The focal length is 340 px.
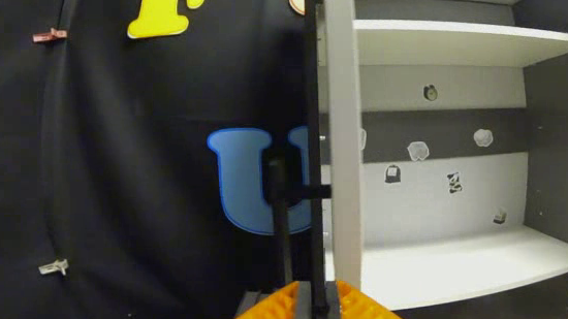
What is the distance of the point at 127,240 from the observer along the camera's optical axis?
2.548ft

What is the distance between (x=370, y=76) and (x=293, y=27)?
249 mm

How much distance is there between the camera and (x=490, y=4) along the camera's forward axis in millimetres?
568

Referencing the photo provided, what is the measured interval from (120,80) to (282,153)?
1.526 ft

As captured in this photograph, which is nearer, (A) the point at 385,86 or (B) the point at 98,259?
(A) the point at 385,86

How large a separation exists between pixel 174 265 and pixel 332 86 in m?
0.786

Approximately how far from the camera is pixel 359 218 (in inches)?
6.12

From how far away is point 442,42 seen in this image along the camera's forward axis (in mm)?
431

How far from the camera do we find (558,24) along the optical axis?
1.347ft

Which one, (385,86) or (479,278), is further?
(385,86)

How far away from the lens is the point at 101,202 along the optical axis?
0.765 metres

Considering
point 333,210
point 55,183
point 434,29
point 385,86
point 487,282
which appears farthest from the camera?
point 55,183

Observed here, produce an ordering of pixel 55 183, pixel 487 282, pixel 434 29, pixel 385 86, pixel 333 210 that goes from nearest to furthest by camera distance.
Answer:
pixel 333 210, pixel 434 29, pixel 487 282, pixel 385 86, pixel 55 183

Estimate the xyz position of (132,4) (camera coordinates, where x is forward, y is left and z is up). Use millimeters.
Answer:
(731, 421, 455)

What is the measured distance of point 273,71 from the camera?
739 millimetres

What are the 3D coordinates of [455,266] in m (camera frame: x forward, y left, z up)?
(0.509, -0.300, -0.228)

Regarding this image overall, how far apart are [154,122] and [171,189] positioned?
0.615ft

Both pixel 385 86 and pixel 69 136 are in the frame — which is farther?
pixel 69 136

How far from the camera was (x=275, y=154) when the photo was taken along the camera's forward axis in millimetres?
753

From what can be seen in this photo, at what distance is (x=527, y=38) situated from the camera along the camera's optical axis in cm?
36.2

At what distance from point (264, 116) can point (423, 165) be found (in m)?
0.373

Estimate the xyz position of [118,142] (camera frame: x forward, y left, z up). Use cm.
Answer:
(74.1, 40.9, 3.6)

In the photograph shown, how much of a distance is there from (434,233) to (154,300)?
29.22 inches
